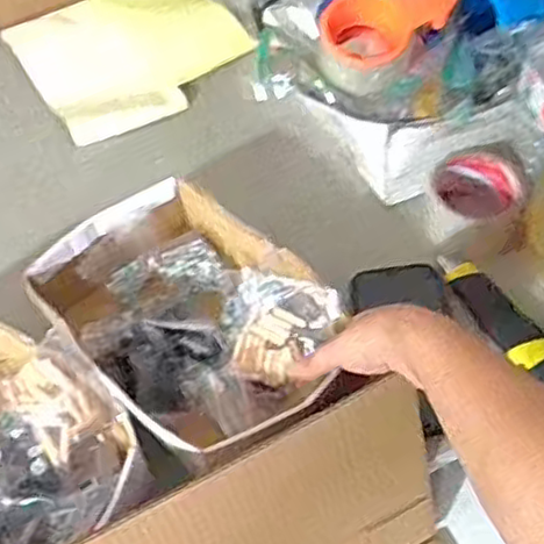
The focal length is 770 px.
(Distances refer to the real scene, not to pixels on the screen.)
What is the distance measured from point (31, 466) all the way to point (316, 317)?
241 millimetres

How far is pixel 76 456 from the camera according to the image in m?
0.607

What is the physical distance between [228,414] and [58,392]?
129 millimetres

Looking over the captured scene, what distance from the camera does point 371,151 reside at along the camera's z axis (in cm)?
72.6

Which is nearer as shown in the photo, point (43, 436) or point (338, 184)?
point (43, 436)

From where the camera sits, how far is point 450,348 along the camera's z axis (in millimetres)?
466

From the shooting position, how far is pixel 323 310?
619 mm

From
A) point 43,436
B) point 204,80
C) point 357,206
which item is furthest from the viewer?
point 204,80

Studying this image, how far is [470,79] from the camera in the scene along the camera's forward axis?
740 millimetres

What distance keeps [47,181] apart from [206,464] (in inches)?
16.39

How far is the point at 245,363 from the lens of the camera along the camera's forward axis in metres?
0.633

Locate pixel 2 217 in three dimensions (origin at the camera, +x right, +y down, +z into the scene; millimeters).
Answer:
(-273, -55, 829)

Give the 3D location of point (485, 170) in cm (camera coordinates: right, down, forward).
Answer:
(20.5, -9.7, 72.5)

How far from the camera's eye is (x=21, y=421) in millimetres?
616

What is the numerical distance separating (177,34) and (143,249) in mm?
346

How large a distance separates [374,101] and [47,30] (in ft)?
1.424

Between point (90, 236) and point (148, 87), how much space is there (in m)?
0.257

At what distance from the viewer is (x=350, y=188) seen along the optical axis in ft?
2.576

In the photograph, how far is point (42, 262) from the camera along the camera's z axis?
2.191 ft

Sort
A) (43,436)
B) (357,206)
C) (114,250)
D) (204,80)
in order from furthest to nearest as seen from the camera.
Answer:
(204,80) → (357,206) → (114,250) → (43,436)

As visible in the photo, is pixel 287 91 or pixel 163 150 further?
pixel 163 150

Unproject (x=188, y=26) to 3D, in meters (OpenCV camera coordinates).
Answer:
(-0.094, -0.285, 0.922)

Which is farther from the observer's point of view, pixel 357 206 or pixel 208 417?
pixel 357 206
